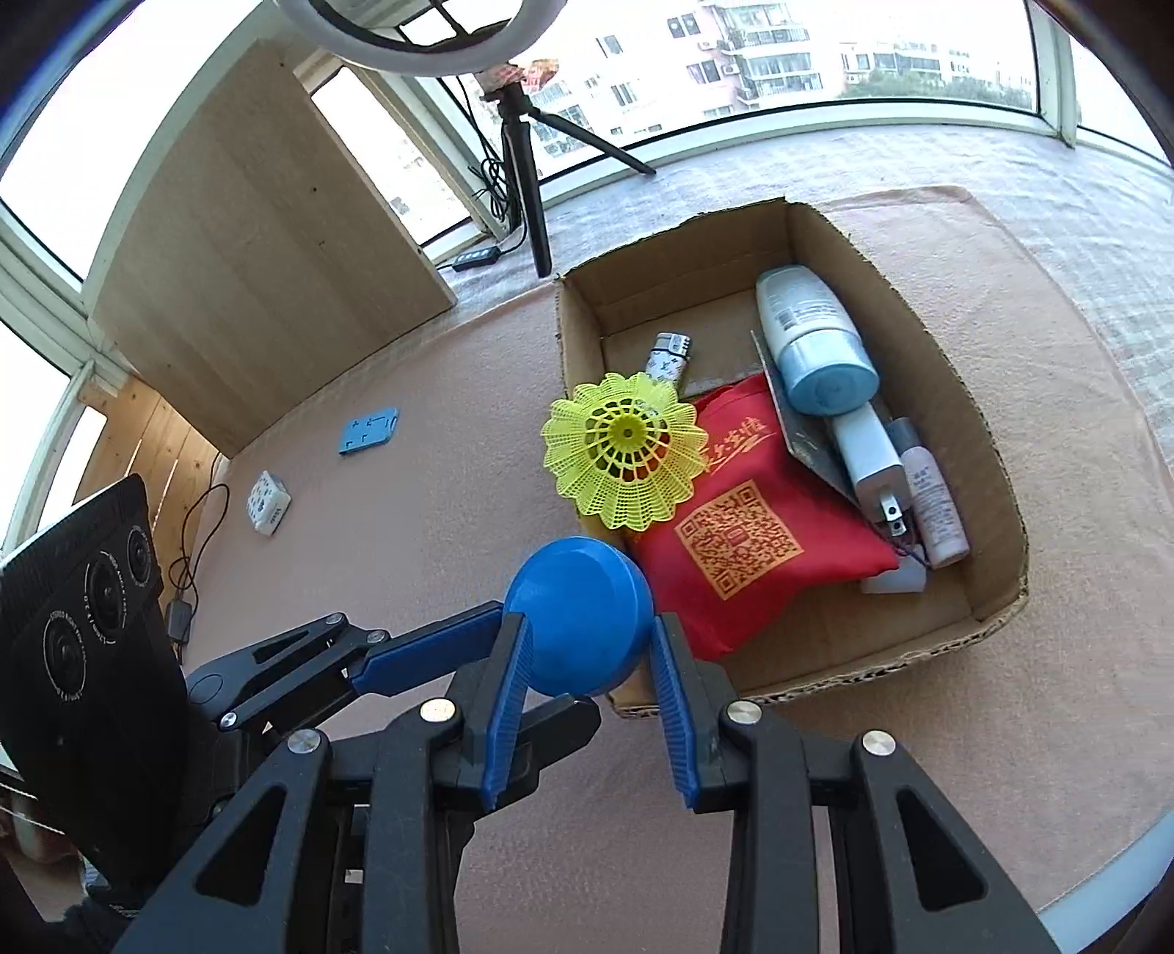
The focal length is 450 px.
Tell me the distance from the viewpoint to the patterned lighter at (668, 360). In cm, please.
25.2 cm

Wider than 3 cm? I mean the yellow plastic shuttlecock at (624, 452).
Yep

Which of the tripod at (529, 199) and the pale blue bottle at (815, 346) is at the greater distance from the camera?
The tripod

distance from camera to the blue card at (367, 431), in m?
0.395 m

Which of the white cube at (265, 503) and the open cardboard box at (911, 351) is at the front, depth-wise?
The open cardboard box

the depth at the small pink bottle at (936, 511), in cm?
15.1 cm

